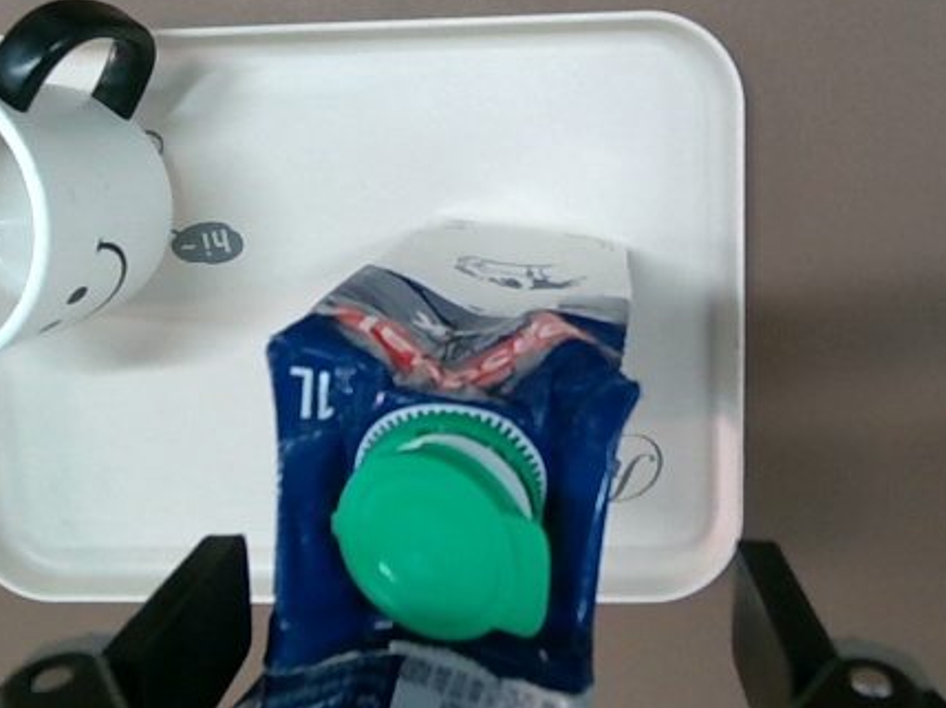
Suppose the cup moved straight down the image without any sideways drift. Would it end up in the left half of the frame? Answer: yes
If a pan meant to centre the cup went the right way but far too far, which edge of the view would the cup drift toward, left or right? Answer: right
